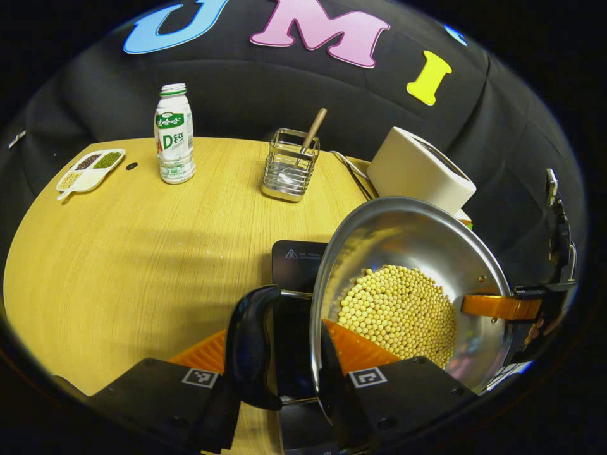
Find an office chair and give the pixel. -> I don't see any office chair in this image.
Along the viewing direction, how far away is the counter near (133, 265)? (in centimetres) Use a full sentence. -> The counter near (133, 265) is at a depth of 18.6 centimeters.
How long would a straight line from the bean-filled pot near (423, 253) to the point at (208, 104) be? (in centimetres) Use a full sentence. -> A straight line from the bean-filled pot near (423, 253) to the point at (208, 104) would be 59.5 centimeters long.
